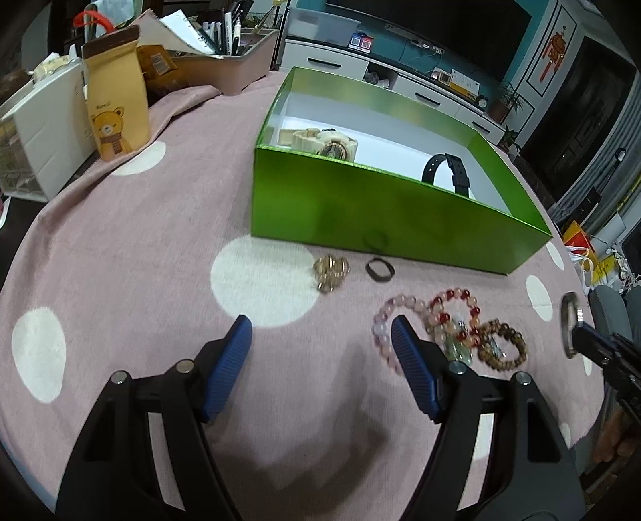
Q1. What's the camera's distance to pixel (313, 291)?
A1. 15.6 cm

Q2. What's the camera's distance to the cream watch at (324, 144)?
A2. 19.5 cm

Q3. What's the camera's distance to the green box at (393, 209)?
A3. 14.5 cm

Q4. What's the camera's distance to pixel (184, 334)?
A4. 11.9 cm

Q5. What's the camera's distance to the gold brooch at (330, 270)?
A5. 15.3 cm

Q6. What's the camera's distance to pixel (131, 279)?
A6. 12.5 cm

